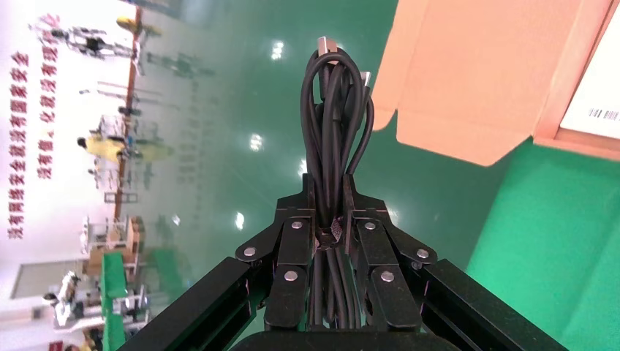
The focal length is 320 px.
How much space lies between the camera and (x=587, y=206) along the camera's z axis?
322 mm

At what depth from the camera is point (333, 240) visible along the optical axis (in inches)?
5.98

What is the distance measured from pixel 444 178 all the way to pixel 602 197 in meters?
0.167

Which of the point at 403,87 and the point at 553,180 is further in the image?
the point at 403,87

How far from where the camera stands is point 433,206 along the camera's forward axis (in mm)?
455

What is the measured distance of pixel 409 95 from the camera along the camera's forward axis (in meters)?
0.432

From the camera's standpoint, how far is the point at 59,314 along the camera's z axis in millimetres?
4387

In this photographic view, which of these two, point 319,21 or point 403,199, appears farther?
point 319,21

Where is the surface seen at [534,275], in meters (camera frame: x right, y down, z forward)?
(0.254, 0.109, 0.358)

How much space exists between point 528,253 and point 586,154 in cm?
12.1

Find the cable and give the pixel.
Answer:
(333, 124)

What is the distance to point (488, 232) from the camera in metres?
0.396

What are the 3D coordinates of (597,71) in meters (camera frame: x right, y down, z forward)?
(0.287, -0.108, 0.315)

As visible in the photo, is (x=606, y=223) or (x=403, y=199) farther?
(x=403, y=199)

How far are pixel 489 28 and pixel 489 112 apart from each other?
0.311 feet

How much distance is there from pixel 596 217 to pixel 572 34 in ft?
0.593

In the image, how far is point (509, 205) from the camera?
1.242ft

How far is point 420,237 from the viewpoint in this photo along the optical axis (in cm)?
47.1
